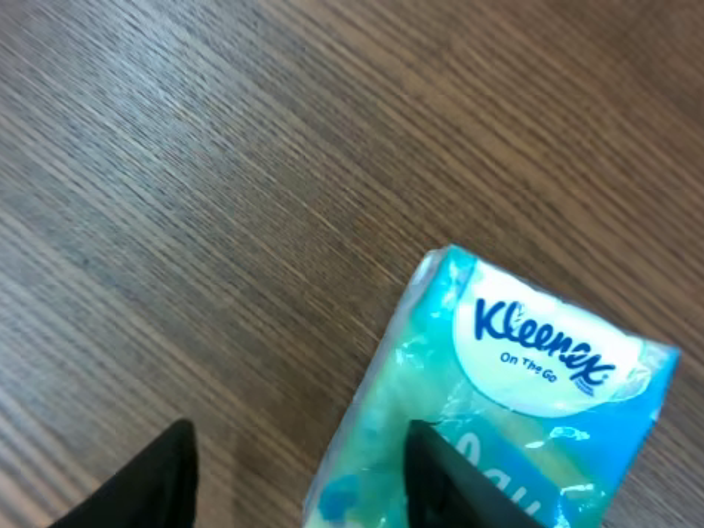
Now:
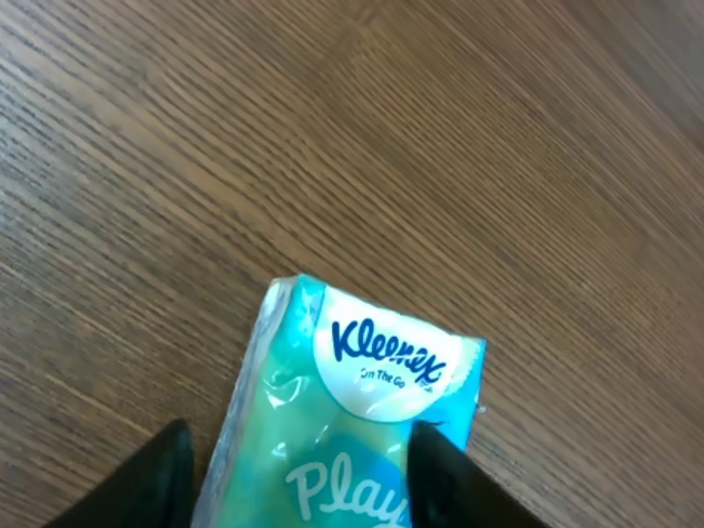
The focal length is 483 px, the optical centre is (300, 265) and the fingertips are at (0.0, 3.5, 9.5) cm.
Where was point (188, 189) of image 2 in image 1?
[483, 156]
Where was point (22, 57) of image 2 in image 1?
[346, 36]
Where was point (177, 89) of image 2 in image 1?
[478, 59]
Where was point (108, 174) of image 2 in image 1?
[411, 140]
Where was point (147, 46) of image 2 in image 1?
[453, 18]
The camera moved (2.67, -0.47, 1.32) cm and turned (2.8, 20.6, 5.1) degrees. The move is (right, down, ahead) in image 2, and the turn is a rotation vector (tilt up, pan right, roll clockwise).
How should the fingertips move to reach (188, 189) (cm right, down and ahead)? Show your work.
In image 1: (483, 156)
Lens distortion: small
Without the rotation = (483, 156) rotated by (-2.8, -20.6, -5.1) degrees = (292, 179)
Shift in x = 292 − 188 = 104 px
Pixels from centre = 292 − 300 = -8 px
Depth = (focal length × move right − pixels from centre × move ahead) / shift = (483 × 2.67 − (-8) × 1.32) / 104 = (1289.61 − (-10.56)) / 104 = 1300.17 / 104 = 12.5 cm
Right of the camera = (x − centre x) × depth / focal length = (188 − 300) × 12.5 / 483 = -2.9 cm
Down from the camera = (y − centre y) × depth / focal length = (189 − 265) × 12.5 / 483 = -2.0 cm
From the fingertips = (right, down, depth) − fingertips = (-2.9, -2.0, 12.5) − (0.0, 3.5, 9.5) = (-2.9, -5.5, 3.0) cm
Between the fingers? no
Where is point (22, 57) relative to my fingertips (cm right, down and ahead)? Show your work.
In image 1: (346, 36)
Lens distortion: small
Without the rotation = (346, 36) rotated by (-2.8, -20.6, -5.1) degrees = (150, 61)
Shift in x = 150 − 22 = 128 px
Pixels from centre = 150 − 300 = -150 px
Depth = (focal length × move right − pixels from centre × move ahead) / shift = (483 × 2.67 − (-150) × 1.32) / 128 = (1289.61 − (-198)) / 128 = 1487.61 / 128 = 11.6 cm
Right of the camera ≈ -6.8 cm
Down from the camera ≈ -5.1 cm
From the fingertips = (right, down, depth) − fingertips = (-6.8, -5.1, 11.6) − (0.0, 3.5, 9.5) = (-6.8, -8.6, 2.1) cm
Between the fingers? no
